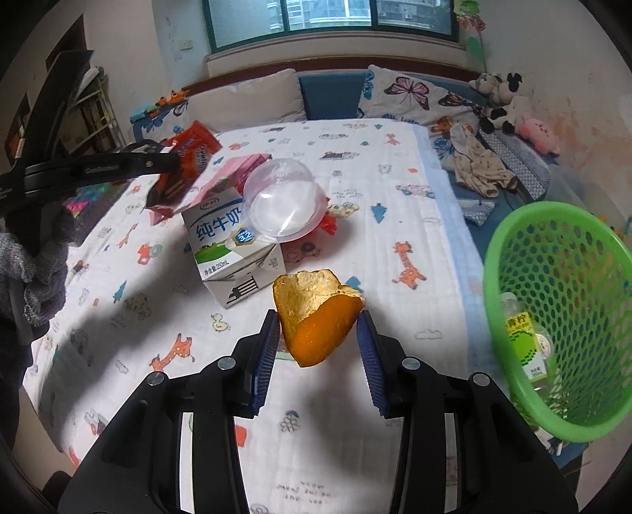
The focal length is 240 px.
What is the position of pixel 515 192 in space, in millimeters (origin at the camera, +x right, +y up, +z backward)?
(802, 255, -727)

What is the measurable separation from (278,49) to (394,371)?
6.715 feet

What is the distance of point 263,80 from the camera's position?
91.9 centimetres

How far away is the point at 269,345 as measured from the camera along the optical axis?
0.315 feet

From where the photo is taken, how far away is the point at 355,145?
37.6 centimetres

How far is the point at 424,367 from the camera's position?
0.07 m

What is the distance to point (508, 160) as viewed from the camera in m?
0.73

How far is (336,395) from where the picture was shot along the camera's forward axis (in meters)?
0.14

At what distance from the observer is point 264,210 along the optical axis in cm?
18.2

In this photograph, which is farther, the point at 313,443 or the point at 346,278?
the point at 346,278

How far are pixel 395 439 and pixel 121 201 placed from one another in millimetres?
577

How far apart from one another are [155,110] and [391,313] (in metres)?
1.75

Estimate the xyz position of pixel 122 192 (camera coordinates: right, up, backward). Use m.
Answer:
(-0.441, 0.141, -0.404)

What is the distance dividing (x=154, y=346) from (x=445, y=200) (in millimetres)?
342

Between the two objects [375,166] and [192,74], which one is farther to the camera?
[192,74]

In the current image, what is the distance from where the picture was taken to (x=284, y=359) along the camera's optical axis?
6.26 inches

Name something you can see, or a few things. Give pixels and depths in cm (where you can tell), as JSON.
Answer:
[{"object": "green mesh basket", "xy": [573, 277]}, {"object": "milk carton", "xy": [221, 233], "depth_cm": 19.1}, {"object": "clear plastic bowl", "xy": [283, 206]}, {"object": "green-labelled bottle", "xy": [525, 340]}]

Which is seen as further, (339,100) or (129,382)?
(339,100)
